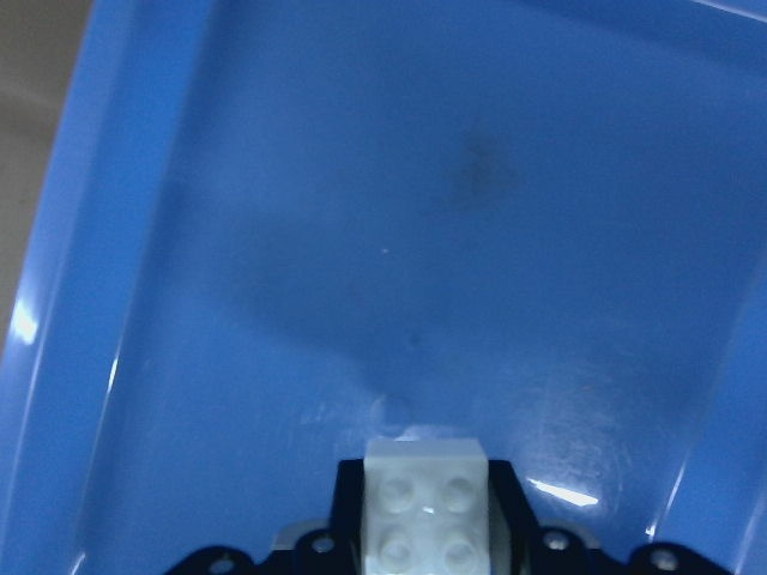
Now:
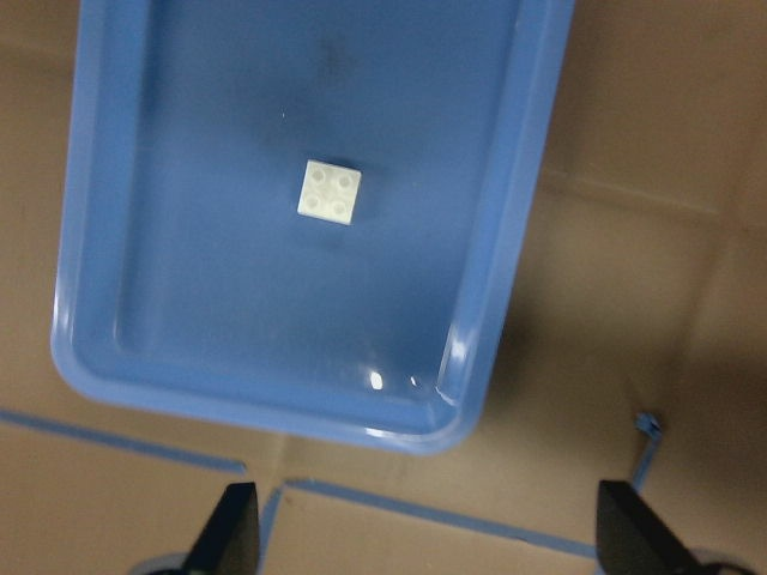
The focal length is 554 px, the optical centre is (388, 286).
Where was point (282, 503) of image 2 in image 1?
out of view
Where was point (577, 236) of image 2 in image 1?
out of view
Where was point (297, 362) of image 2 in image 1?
out of view
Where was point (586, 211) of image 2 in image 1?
out of view
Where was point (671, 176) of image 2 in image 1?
out of view
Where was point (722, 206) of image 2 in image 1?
out of view
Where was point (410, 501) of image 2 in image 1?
out of view
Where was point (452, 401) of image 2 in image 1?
out of view
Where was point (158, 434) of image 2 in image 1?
out of view
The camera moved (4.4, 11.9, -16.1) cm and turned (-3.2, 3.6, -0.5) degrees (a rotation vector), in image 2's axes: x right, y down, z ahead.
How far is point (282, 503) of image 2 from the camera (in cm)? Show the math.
Match in image 1: out of view, so can't triangulate
Estimated depth ≈ 41.0 cm
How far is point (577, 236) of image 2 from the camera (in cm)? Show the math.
Match in image 1: out of view, so can't triangulate
Estimated depth ≈ 38.1 cm
